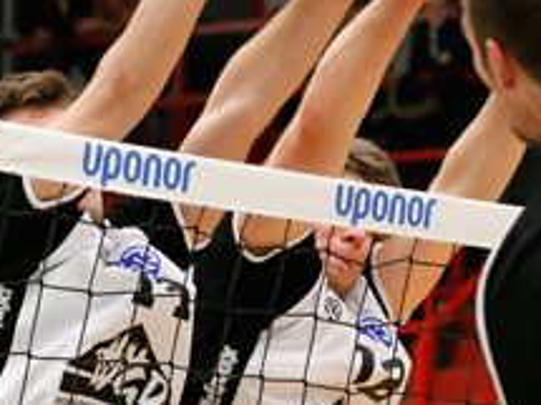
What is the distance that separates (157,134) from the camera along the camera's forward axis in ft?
51.2

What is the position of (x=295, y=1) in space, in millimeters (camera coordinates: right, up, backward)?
(51, 404, -5249)

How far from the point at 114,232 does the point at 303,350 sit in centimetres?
61

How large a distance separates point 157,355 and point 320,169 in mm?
813

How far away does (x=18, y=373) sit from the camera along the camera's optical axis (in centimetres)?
465

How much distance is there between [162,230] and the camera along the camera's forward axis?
17.0 ft

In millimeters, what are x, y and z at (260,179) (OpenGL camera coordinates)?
(-19, 43, -4936)

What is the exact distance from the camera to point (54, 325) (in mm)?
4680

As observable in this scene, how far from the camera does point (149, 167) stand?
4.74 meters

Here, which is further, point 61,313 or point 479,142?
point 479,142

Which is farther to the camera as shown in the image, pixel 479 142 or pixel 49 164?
pixel 479 142

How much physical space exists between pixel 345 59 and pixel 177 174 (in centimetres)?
62

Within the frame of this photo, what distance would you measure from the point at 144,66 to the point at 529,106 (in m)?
1.60

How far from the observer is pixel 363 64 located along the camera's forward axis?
5.27 m

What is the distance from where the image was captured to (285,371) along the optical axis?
524 centimetres

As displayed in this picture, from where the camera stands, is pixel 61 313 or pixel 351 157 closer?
pixel 61 313

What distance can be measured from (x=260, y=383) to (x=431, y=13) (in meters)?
10.8

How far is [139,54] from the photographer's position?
4.70 metres

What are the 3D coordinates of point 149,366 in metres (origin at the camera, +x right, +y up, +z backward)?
(-0.22, -0.30, -4.77)

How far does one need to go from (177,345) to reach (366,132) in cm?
1084

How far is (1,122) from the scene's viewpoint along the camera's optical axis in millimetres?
4668
